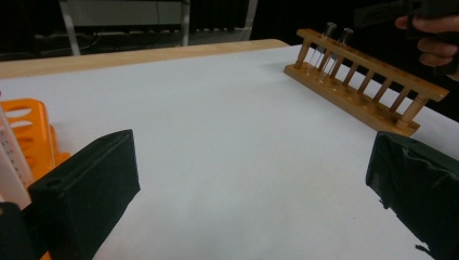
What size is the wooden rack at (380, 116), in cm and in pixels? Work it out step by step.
Actual span ≈ 21.2 cm
Edges: (298, 59), (417, 112)
Span in pixels = √((417 - 298)² + (112 - 59)²) = 130 px
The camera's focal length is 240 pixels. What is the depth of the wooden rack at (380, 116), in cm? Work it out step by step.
Distance from the camera = focal length × actual span / span in pixels = 240 × 21.2 / 130 = 39.1 cm
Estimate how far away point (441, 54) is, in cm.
30.6
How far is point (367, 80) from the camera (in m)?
0.405
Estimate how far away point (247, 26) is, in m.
2.690
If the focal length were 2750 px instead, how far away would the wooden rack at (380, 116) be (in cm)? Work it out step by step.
Distance from the camera = focal length × actual span / span in pixels = 2750 × 21.2 / 130 = 448.5 cm
